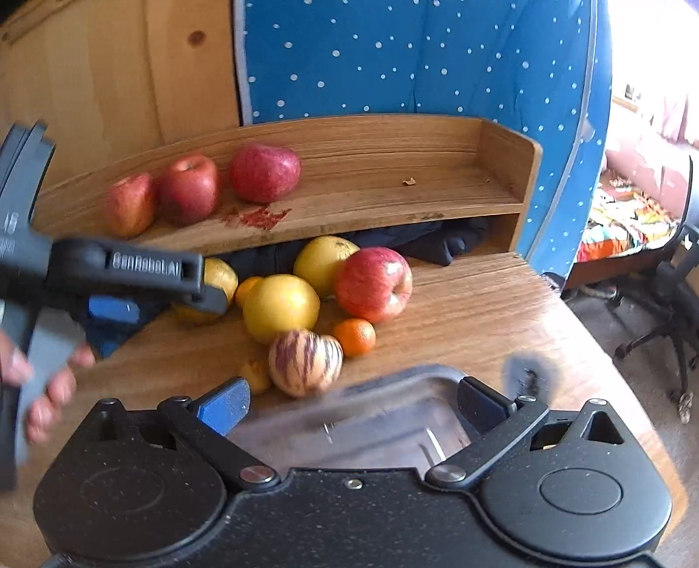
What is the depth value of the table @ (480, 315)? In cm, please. 29.1 centimetres.
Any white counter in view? Nope.
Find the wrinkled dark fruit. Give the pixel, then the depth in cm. No wrinkled dark fruit in view, so I can't say.
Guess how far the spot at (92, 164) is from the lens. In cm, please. 26.9 centimetres.
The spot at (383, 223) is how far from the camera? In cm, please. 29.5 centimetres.
